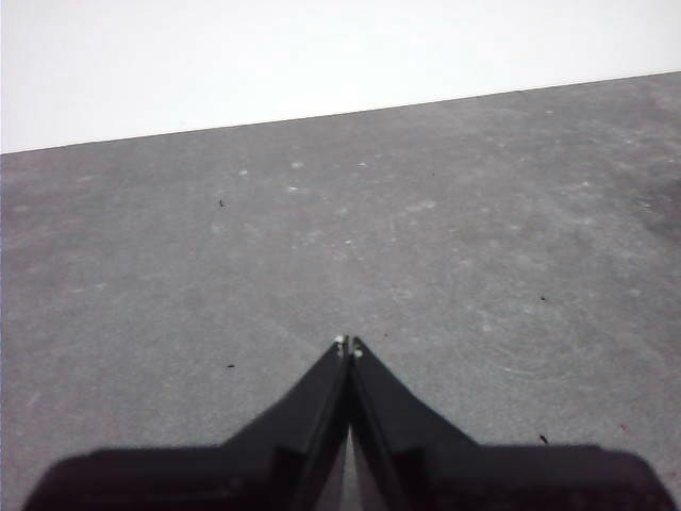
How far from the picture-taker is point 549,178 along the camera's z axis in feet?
1.73

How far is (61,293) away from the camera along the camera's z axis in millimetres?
382

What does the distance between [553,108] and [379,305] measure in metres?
0.55

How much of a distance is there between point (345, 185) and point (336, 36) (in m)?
0.31

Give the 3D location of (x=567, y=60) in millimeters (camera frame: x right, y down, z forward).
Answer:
(373, -334, 826)

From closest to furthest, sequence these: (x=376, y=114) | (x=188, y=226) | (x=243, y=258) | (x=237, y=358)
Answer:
(x=237, y=358)
(x=243, y=258)
(x=188, y=226)
(x=376, y=114)

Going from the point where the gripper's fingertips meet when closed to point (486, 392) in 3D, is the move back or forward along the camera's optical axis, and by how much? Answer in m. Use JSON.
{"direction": "forward", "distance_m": 0.146}

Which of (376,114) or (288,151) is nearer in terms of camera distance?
(288,151)

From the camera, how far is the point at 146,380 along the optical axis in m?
0.30

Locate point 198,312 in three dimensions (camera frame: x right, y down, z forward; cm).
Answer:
(-10.9, 4.1, 35.3)

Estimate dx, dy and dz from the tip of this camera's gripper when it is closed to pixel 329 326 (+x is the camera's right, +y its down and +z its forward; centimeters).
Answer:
(-1.3, 2.2, 20.1)

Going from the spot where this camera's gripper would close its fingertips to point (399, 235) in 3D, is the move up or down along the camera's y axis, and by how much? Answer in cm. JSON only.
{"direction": "up", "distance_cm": 4.5}

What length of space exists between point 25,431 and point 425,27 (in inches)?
28.22

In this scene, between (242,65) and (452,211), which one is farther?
(242,65)

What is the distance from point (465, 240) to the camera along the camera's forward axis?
16.71 inches

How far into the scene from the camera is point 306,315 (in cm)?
34.4

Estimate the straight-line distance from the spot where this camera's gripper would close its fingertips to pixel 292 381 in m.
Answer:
0.17

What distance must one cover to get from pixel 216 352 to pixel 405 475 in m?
0.27

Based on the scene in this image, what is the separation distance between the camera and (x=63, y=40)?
0.64 m

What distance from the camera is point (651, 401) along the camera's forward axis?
26.7 centimetres

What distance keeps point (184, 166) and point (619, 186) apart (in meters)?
0.50

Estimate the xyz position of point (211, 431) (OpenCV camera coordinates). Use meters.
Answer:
(-0.074, 0.095, 0.264)

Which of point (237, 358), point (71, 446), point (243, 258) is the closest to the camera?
point (71, 446)

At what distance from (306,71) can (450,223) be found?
40.9 cm

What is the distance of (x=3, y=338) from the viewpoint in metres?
0.34

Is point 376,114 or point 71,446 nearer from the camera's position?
point 71,446

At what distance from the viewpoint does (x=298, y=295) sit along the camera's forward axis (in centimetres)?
36.6
